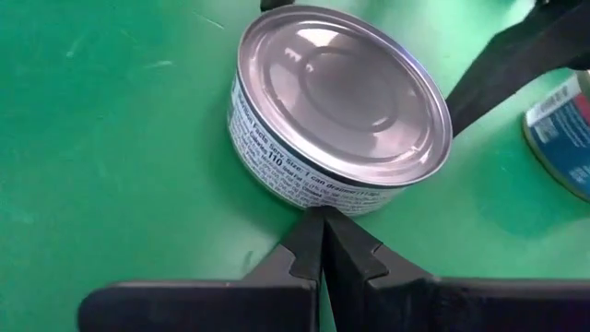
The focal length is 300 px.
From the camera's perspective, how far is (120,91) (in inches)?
4.68

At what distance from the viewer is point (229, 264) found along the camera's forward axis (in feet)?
0.326

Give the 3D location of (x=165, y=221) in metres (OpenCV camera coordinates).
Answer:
(-0.044, 0.018, 0.100)

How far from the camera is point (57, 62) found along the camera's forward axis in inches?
4.58

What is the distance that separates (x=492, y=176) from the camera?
0.171 metres

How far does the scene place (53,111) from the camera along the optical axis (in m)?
0.106

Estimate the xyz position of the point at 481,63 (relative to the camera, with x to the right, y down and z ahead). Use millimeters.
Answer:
(80, -46, 128)

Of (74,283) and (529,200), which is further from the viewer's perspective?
(529,200)

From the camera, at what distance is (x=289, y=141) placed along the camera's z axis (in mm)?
92

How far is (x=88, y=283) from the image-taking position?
0.084 m

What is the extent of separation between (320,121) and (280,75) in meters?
0.022

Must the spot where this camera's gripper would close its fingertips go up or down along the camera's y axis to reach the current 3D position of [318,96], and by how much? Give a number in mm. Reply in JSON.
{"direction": "up", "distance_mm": 45}

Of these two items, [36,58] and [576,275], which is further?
[576,275]

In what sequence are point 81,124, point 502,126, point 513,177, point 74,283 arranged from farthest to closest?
point 502,126
point 513,177
point 81,124
point 74,283

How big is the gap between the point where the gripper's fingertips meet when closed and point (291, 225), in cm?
1.3

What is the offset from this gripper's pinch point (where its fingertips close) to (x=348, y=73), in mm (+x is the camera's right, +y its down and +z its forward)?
(10, -56, 6)

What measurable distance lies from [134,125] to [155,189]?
28 millimetres

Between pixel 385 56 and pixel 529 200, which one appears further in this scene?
pixel 529 200

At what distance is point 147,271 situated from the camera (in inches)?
3.56

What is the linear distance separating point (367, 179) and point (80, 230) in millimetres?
90

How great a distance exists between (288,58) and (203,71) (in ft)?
0.163

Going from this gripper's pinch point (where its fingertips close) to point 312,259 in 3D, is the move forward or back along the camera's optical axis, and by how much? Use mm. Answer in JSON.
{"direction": "back", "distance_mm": 44}

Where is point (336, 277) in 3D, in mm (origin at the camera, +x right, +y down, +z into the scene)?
(11, 29, 81)

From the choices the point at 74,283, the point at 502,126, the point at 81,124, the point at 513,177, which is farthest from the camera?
the point at 502,126

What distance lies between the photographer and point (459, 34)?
0.831 feet

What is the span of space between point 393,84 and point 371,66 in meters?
0.011

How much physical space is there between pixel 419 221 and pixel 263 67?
9.5cm
